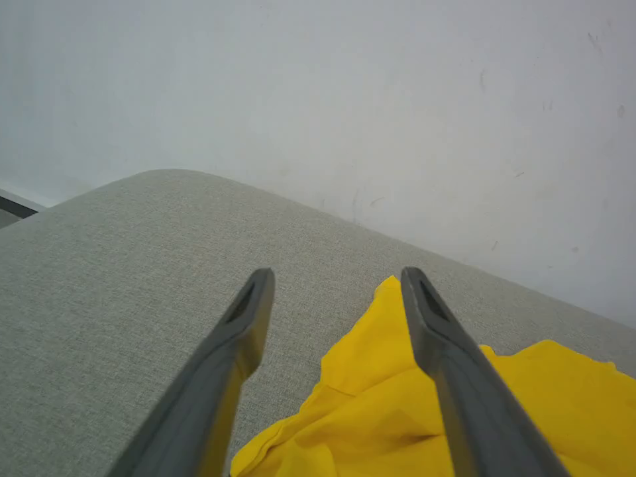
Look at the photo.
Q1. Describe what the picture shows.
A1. Two dark gripper fingers reach over a crumpled yellow cloth lying on a grey surface, with a scuffed pale wall behind.

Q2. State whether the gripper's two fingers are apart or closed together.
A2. The gripper's two fingers are apart, with a gap between them.

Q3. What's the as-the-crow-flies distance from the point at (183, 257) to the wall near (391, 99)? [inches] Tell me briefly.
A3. Close to 15.1 in.

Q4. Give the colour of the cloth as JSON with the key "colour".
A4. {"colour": "yellow"}

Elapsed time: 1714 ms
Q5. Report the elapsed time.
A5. 1714 ms

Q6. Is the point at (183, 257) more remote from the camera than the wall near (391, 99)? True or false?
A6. false

